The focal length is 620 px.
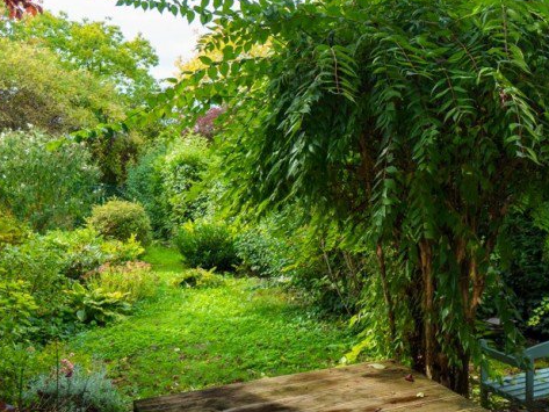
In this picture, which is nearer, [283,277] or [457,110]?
[457,110]

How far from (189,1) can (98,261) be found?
24.1ft

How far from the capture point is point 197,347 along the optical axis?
680 cm

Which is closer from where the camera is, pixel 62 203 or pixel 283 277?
pixel 283 277

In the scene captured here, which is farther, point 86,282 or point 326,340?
point 86,282

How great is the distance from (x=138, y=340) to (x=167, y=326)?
0.58 m

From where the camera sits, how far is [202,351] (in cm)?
665

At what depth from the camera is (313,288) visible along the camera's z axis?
7.91m

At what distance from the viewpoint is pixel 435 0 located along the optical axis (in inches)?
109

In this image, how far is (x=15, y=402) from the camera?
13.5 ft

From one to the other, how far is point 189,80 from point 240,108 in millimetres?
403

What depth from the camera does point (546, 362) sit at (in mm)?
5808

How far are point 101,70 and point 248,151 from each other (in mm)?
26747

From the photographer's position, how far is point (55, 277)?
7.05 meters

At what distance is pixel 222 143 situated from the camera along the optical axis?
3.58 meters

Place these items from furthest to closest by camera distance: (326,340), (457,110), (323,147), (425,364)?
(326,340) → (425,364) → (323,147) → (457,110)

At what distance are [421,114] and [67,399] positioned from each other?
3.11 metres

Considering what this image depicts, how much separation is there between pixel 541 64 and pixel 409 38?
60 cm

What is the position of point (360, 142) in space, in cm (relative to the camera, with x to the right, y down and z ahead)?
(43, -32, 303)

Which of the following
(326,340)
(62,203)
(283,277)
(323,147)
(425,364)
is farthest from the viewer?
(62,203)

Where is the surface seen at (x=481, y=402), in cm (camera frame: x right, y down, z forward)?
(145, 137, 429)

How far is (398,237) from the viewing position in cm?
322

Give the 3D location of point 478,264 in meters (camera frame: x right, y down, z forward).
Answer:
(0.99, 0.28, 2.92)
